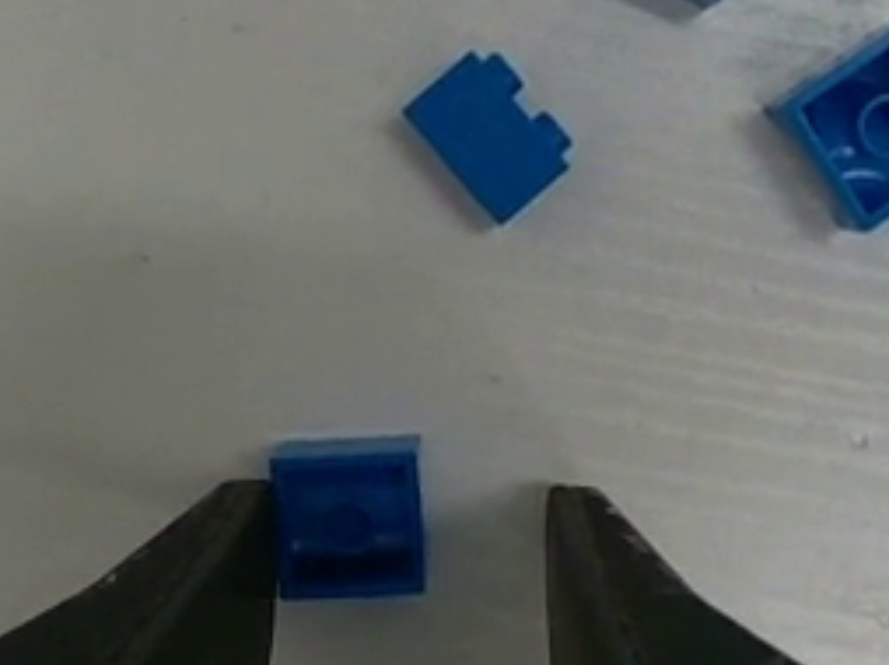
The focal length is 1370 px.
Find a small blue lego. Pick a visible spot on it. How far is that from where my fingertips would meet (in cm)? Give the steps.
Where the fingertips would meet: at (427, 516), depth ≈ 14.9 cm
Small blue lego: at (348, 512), depth ≈ 14.6 cm
Ahead = object depth − fingertip depth = 14.6 − 14.9 = -0.3 cm
Right of the fingertips ≈ -0.8 cm
Down from the fingertips ≈ -0.1 cm
Straight-line distance = √(ahead² + right² + down²) = √((-0.3)² + (-0.8)² + (-0.1)²) = 0.9 cm
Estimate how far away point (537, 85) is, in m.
0.145
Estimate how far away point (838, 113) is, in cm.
14.0
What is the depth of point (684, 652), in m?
0.097
